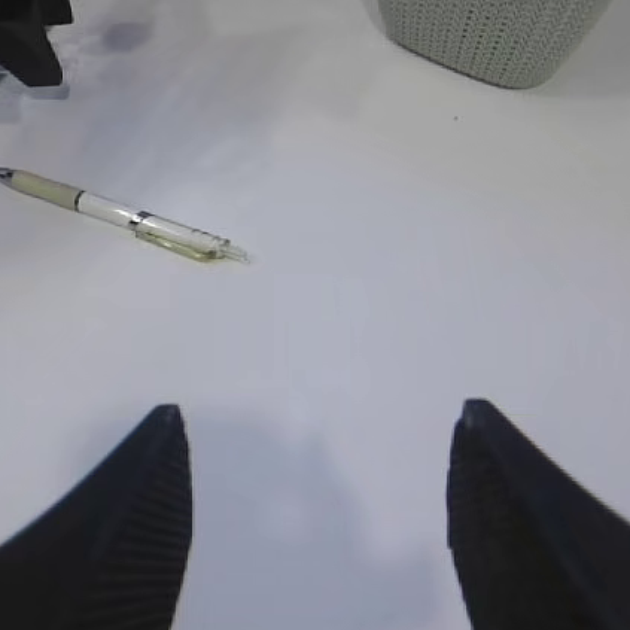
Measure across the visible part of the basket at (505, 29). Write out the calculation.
Physical span ≈ 13.6 cm
Edges: (382, 14), (600, 14)
Span in the image = 600 − 382 = 218 px
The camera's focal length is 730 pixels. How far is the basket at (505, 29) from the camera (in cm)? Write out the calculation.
Depth = focal length × physical span / span in the image = 730 × 13.6 / 218 = 45.5 cm
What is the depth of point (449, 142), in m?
0.454
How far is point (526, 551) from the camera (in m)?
0.084
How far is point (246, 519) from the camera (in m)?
0.318
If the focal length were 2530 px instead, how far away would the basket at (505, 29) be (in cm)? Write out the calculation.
Depth = focal length × physical span / span in the image = 2530 × 13.6 / 218 = 157.8 cm
